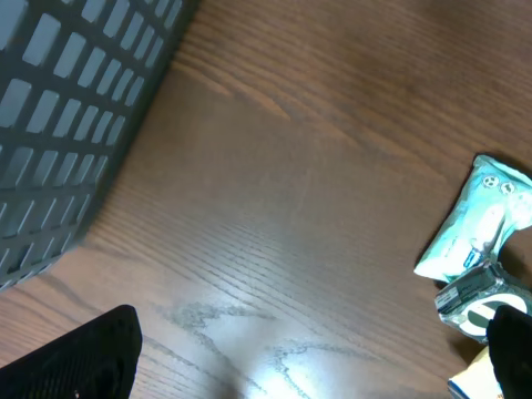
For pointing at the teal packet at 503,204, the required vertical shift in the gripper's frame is down.
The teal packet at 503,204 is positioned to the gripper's right.
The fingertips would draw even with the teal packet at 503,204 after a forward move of 20.7 centimetres.
